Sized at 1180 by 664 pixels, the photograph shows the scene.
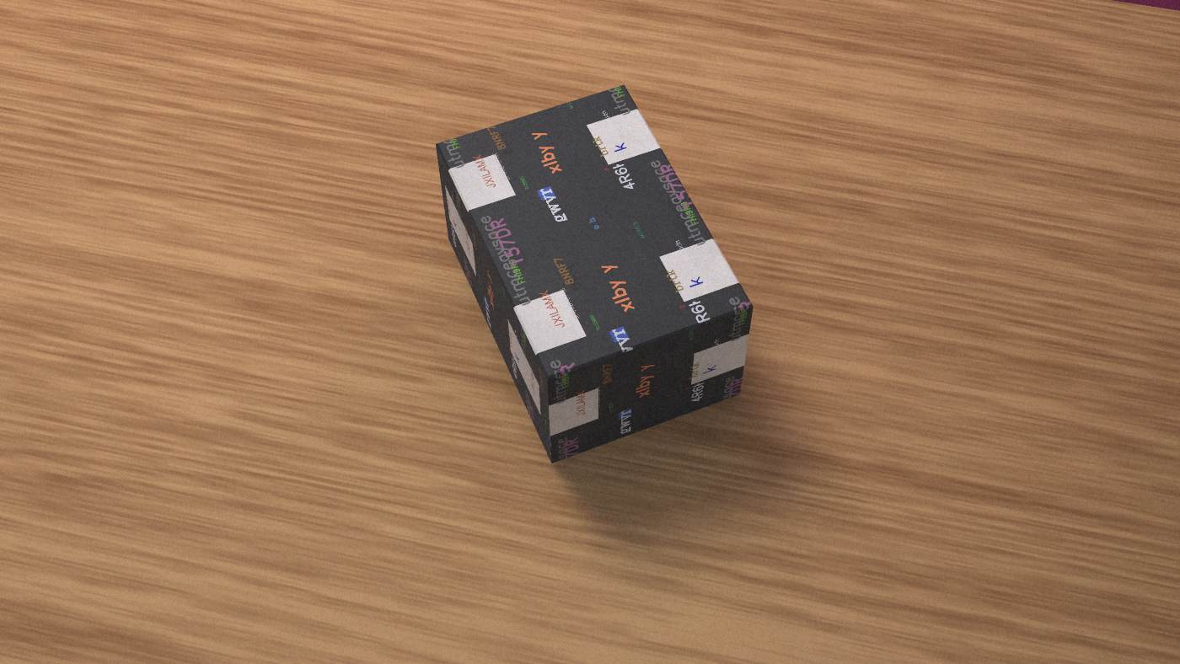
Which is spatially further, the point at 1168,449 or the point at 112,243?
the point at 112,243

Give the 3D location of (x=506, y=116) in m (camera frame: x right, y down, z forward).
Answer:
(-0.037, -0.096, 0.667)

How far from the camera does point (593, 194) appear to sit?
563 mm

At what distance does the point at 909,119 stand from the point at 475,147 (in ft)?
0.683

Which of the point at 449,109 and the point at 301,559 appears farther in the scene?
the point at 449,109

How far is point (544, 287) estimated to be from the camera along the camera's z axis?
53.9 centimetres

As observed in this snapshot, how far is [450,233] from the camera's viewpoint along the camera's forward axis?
2.030 feet

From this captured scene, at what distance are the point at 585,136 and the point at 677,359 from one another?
9.9 centimetres

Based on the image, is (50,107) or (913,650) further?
(50,107)

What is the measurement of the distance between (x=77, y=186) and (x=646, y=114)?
25.0 cm

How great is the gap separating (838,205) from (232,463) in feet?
0.895

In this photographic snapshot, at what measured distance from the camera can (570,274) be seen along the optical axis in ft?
1.780

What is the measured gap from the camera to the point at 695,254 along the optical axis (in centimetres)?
54.7

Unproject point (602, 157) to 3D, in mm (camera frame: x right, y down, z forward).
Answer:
(5, -67, 573)

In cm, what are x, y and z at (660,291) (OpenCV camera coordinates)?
(2.5, -1.4, 53.8)

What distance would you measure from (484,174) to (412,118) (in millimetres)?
111

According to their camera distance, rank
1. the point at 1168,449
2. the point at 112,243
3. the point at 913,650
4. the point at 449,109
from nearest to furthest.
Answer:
1. the point at 913,650
2. the point at 1168,449
3. the point at 112,243
4. the point at 449,109

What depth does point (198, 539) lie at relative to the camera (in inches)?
21.77

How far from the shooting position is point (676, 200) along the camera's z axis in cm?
56.1

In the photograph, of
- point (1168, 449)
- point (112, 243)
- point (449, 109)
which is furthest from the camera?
point (449, 109)

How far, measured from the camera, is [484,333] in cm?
60.3

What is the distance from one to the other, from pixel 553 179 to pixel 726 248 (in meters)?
0.095

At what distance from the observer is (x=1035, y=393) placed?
0.587 meters
